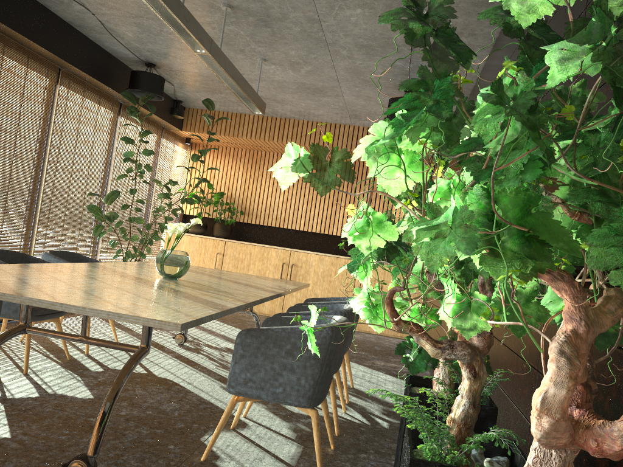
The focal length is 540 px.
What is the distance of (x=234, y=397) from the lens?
3336 mm

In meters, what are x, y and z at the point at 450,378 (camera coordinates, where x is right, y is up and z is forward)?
(0.55, -0.57, 2.12)

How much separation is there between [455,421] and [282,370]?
1830 mm

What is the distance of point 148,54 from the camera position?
22.6ft

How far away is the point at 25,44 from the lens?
5.77m

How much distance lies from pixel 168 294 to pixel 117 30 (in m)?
3.98

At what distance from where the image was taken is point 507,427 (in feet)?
8.54

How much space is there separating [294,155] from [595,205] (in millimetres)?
457

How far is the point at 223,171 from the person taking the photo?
1068 centimetres

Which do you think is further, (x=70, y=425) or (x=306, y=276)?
(x=306, y=276)

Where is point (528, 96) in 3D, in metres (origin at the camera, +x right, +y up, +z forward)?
(0.28, 0.18, 0.69)

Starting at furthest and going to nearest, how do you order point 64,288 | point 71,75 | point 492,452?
point 71,75 > point 64,288 > point 492,452

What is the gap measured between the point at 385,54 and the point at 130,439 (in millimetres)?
4387

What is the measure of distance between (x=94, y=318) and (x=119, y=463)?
14.9ft

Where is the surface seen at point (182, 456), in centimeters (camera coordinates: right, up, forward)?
(-78, -135, 326)

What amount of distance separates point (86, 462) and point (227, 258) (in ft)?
23.6

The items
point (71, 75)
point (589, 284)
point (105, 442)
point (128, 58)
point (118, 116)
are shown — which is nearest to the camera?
point (589, 284)

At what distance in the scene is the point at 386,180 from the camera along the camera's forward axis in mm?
920

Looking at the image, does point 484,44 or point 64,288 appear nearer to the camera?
point 64,288

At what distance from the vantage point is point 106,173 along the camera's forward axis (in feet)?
25.6

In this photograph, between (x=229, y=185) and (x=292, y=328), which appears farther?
(x=229, y=185)

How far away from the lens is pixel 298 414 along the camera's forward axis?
440 cm

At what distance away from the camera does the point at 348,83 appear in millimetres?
6887
